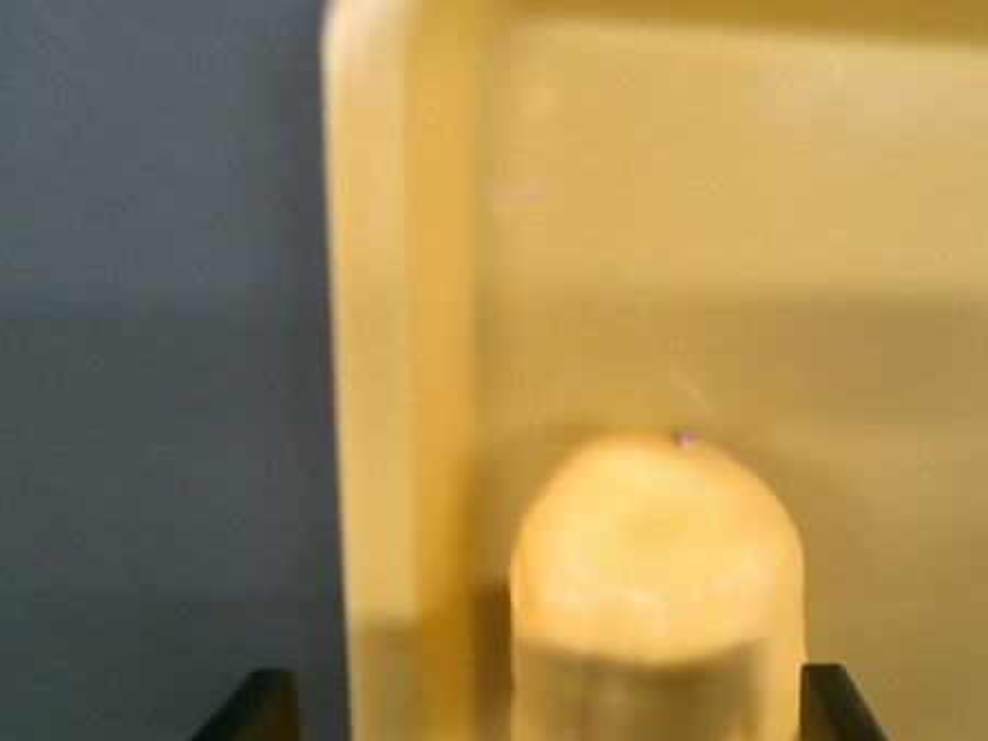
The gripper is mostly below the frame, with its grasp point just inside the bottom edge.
[INFO] tool-frame planar fingertip move to the tray at (x=891, y=180): 7.6 centimeters to the right, then 10.9 centimeters up
[INFO] the tray at (x=891, y=180) distance along gripper axis: 4.2 centimeters
